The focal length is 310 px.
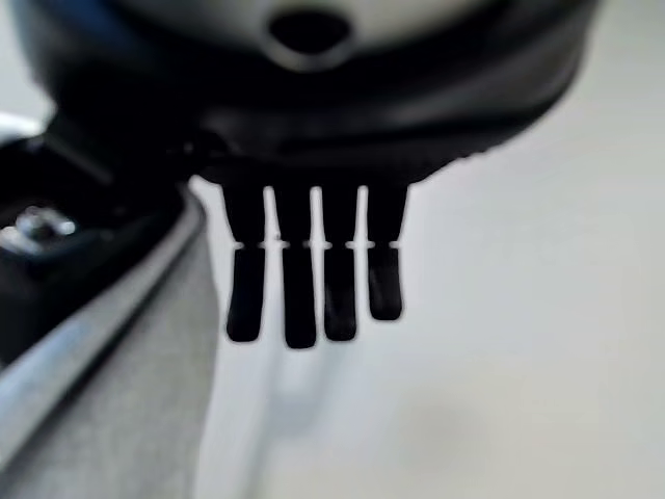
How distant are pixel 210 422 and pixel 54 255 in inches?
6.27

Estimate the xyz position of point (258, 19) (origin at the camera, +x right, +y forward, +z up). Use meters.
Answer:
(-0.015, 0.063, 0.048)

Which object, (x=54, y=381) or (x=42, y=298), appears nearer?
(x=54, y=381)

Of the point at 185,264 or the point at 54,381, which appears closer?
the point at 54,381

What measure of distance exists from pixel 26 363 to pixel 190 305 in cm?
3.6

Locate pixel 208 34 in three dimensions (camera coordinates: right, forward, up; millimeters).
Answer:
(-25, 64, 46)

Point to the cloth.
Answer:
[105, 395]

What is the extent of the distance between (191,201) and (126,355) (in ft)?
0.115

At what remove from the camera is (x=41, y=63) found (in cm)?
6.4

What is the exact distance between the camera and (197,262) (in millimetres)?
79

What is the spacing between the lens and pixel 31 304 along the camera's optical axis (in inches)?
2.85

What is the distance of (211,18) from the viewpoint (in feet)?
0.205

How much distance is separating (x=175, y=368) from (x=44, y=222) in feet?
0.154

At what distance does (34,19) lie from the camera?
6.1cm

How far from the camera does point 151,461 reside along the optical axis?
8.1 centimetres

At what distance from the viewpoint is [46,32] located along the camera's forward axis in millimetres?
61

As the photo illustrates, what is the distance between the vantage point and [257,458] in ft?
0.630
